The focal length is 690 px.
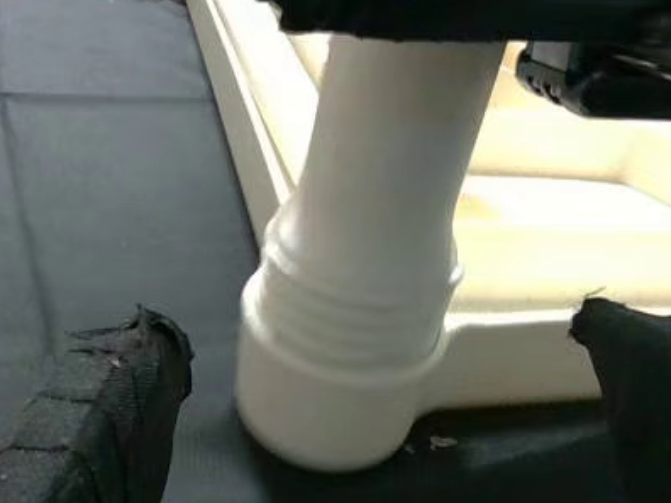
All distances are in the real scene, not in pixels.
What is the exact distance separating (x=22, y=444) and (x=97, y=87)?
1.155ft

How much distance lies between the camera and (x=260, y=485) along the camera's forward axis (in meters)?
0.184

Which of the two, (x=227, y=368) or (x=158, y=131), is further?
(x=158, y=131)

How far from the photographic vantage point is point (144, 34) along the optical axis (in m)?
0.470

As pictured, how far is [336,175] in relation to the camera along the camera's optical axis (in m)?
0.142

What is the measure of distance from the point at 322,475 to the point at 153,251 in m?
0.118

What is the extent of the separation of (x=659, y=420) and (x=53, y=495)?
6.6 cm

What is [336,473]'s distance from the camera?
0.625 ft

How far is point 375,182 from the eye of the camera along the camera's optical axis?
138mm

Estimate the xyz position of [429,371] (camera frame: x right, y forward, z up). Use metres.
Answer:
(0.024, 0.176, -0.031)

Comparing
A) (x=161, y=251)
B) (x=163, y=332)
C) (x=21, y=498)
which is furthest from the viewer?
(x=161, y=251)

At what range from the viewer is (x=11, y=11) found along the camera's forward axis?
0.457 meters

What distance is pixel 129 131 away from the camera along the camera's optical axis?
347 millimetres

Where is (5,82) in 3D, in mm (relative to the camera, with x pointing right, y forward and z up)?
(-173, 365, 89)

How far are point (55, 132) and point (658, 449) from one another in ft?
1.025

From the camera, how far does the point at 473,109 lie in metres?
0.132

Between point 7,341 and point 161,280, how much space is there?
2.28 inches

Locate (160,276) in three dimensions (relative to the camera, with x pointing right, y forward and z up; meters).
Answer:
(-0.064, 0.254, -0.010)

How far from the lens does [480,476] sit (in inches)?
7.90

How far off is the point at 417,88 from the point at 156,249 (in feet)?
0.550

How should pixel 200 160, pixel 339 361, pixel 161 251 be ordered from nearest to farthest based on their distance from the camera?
pixel 339 361 < pixel 161 251 < pixel 200 160

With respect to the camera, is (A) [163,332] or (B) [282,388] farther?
(B) [282,388]

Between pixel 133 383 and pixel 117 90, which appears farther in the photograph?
pixel 117 90
